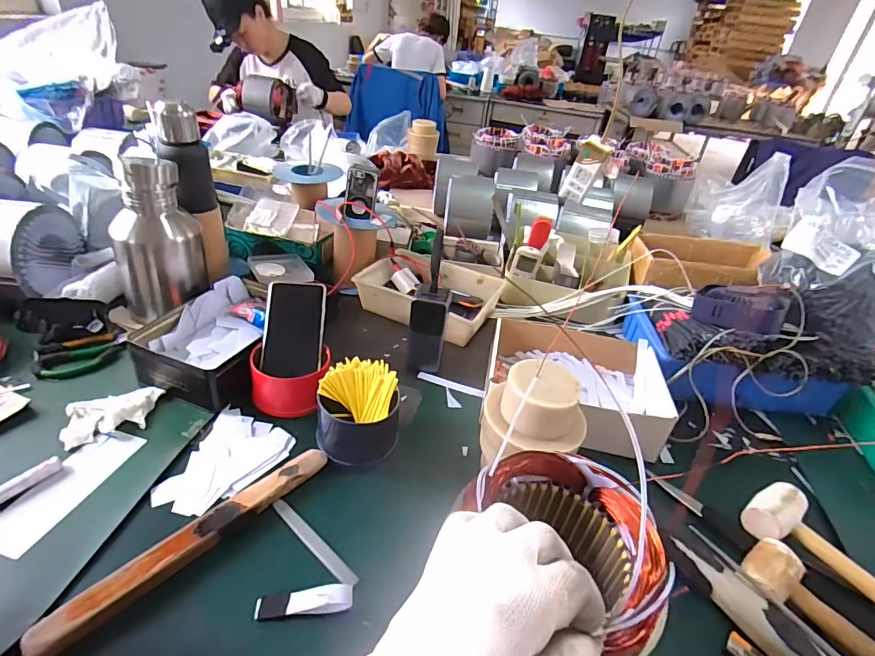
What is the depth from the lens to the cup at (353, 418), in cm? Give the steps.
Edge pixels: (357, 357), (357, 467)
Real span parallel to the image plane ≈ 13.6 cm
Apparent span = 467 − 357 = 110 px
Focal length ≈ 460 px
Depth = focal length × real span ÷ apparent span = 460 × 13.6 ÷ 110 = 56.9 cm
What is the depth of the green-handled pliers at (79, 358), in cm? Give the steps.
Edge pixels: (34, 367), (123, 349)
Real span parallel to the image plane ≈ 12.5 cm
Apparent span = √((123 − 34)² + (367 − 349)²) = 91 px
Depth = focal length × real span ÷ apparent span = 460 × 12.5 ÷ 91 = 63.2 cm
